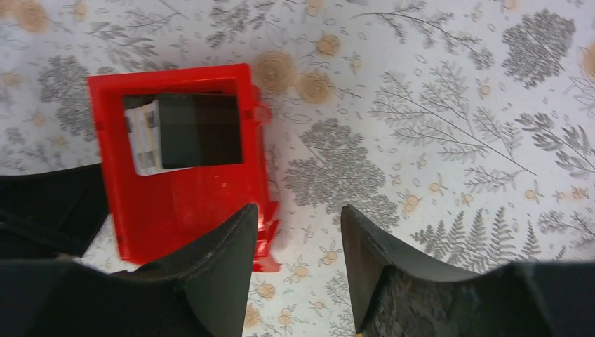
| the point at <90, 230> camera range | 21.8 cm |
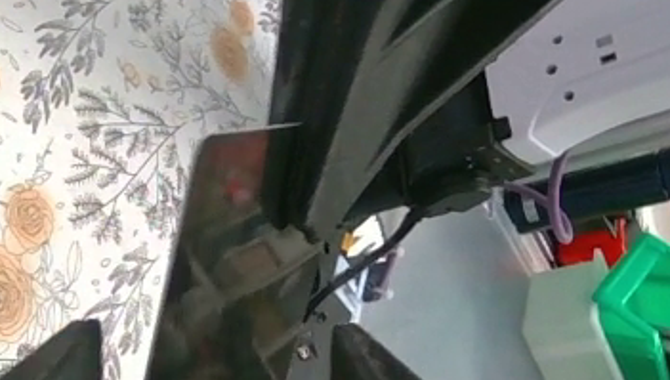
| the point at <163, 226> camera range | 43.5 cm |
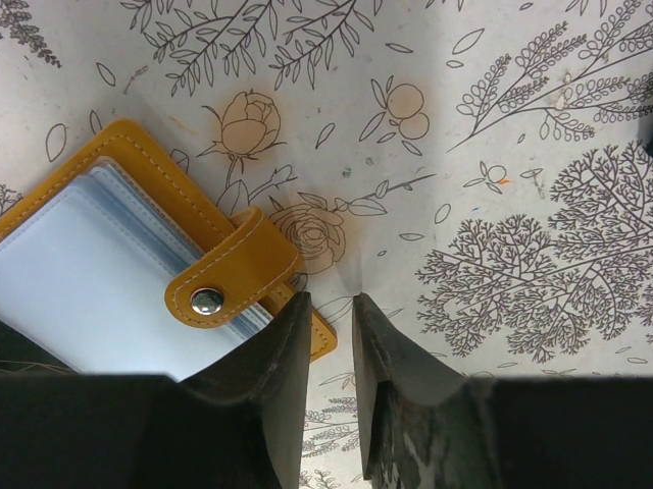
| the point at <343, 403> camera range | 18.0 cm |
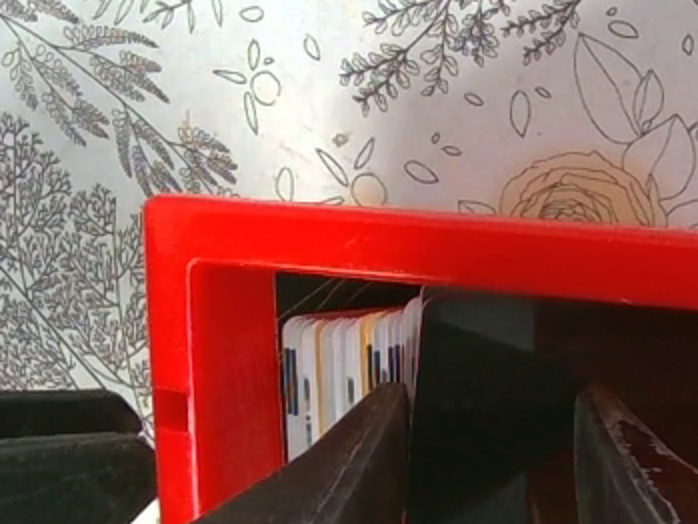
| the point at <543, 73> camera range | 18.8 cm |
